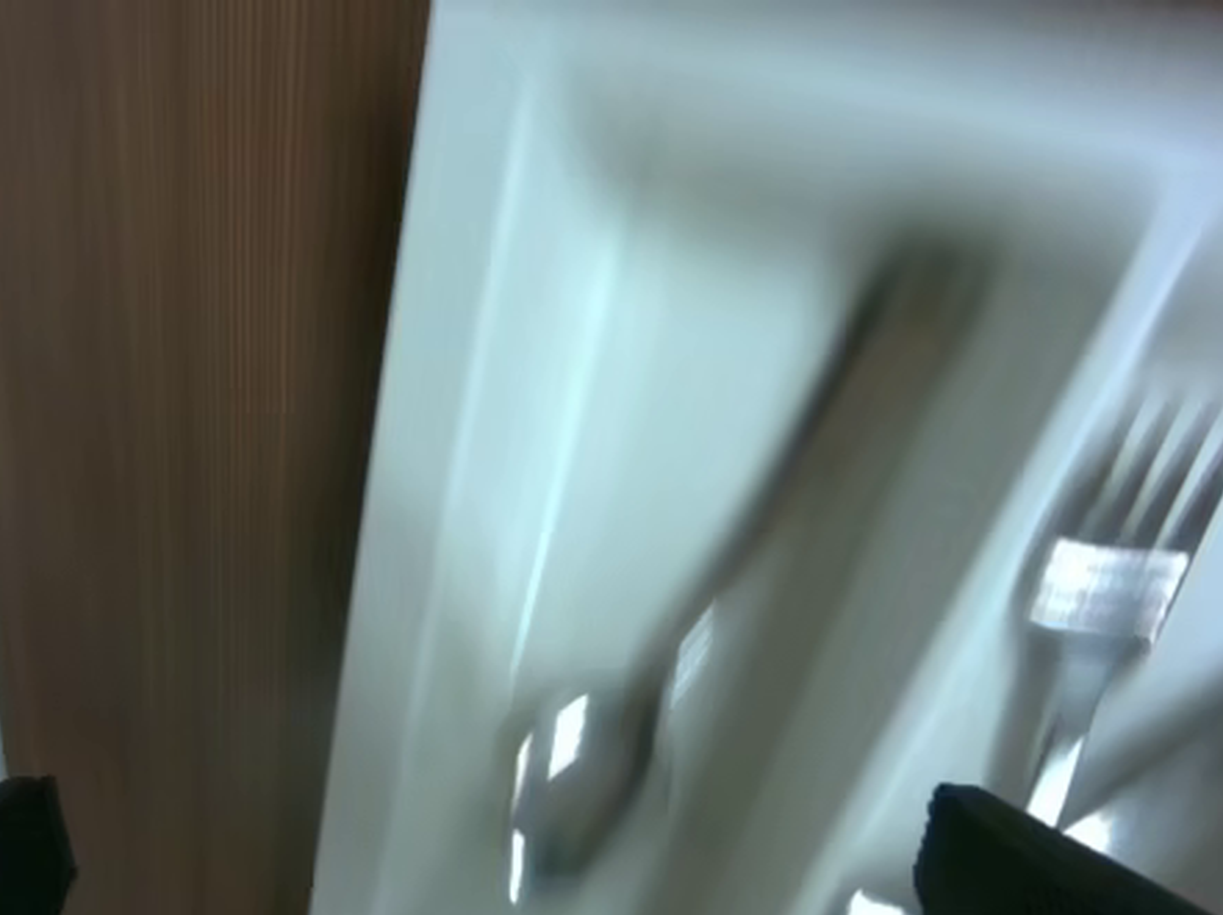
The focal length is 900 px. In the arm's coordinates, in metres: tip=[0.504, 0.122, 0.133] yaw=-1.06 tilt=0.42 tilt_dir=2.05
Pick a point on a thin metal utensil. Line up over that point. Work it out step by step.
Thin metal utensil: pixel (1135, 511)
Where the gripper would land: (727, 427)
Offset right in the picture ≈ 0.083 m
Offset up in the picture ≈ -0.005 m
Picture right, in the arm's axes = (cos(yaw), sin(yaw)) = (cos(-1.06), sin(-1.06)) = (0.489, -0.872)
Picture up, in the arm's axes = (-sin(yaw), cos(yaw)) = (0.872, 0.489)
Move = offset right · picture right + offset up · picture up = 0.083 · (0.489, -0.872) + (-0.005) · (0.872, 0.489) = (0.036, -0.075) m
Target = tip + move = (0.504, 0.122) + (0.036, -0.075) = (0.540, 0.047) m
Distance to move = √(0.036² + (-0.075)²) = 0.083 m
Lined up already (within 0.02 m)? 0.083 ≥ 0.02, so no
